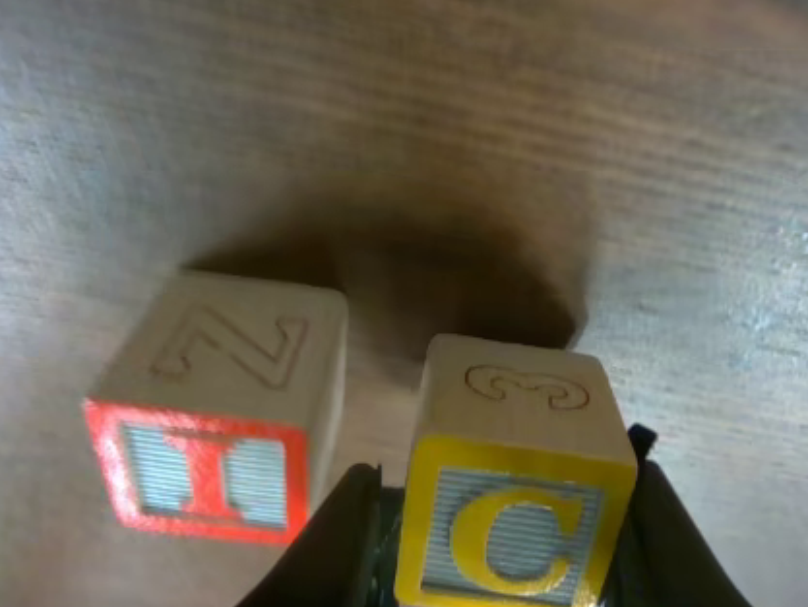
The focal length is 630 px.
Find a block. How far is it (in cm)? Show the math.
Position in the image: (522, 466)
Opposite edges: (410, 467), (629, 499)
Apparent span = √((629 - 410)² + (499 - 467)²) = 221 px
Actual span ≈ 2.7 cm
Distance from the camera = focal length · actual span / apparent span = 630 · 2.7 / 221 = 7.7 cm
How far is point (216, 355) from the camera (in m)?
0.09
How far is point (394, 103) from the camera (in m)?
0.09
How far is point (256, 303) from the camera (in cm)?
9.8
